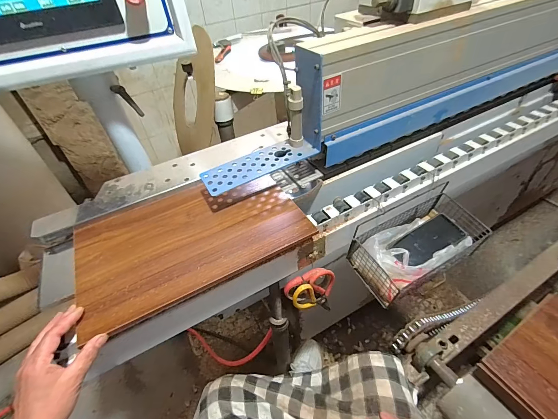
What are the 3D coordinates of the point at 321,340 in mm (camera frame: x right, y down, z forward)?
(189, 579, 1286)

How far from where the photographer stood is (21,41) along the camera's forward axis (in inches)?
18.74

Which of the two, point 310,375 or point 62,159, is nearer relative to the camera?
point 310,375

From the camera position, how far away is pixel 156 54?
552 millimetres

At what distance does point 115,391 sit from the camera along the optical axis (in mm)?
1190

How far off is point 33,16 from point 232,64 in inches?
30.95

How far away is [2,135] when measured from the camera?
4.388 ft

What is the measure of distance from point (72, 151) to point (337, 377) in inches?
74.98

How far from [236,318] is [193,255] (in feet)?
3.28

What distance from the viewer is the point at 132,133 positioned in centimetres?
69.4

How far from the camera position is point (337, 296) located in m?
1.13

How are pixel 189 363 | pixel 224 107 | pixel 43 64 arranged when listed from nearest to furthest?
pixel 43 64 → pixel 224 107 → pixel 189 363

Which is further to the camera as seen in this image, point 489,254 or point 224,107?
point 489,254

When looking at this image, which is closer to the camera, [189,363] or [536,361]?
[536,361]

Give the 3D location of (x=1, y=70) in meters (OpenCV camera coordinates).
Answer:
(-0.466, -0.233, 0.488)

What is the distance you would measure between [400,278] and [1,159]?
1.77m

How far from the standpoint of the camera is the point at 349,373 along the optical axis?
0.55 meters

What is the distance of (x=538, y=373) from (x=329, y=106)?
0.56 metres

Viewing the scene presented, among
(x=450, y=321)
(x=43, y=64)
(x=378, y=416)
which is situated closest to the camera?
(x=378, y=416)

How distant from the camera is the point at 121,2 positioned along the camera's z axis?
49.0cm

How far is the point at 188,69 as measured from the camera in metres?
1.13

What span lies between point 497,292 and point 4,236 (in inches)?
86.60

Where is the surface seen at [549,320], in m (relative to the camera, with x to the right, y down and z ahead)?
(0.501, 0.206, 0.539)
